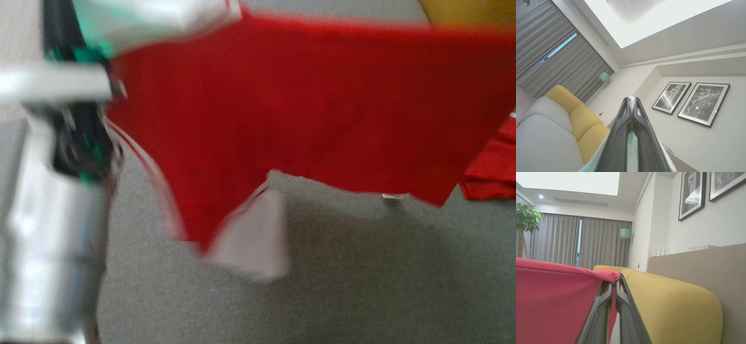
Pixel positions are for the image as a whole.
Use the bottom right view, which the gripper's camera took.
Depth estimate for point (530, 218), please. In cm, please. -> 269.9 cm.
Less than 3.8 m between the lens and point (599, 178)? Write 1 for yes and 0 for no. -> 1
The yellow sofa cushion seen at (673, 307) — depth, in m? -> 0.548 m.
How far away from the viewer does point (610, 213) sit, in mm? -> 3759 mm.
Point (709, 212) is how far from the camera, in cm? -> 120.8 cm.
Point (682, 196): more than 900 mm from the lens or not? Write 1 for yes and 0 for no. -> 1
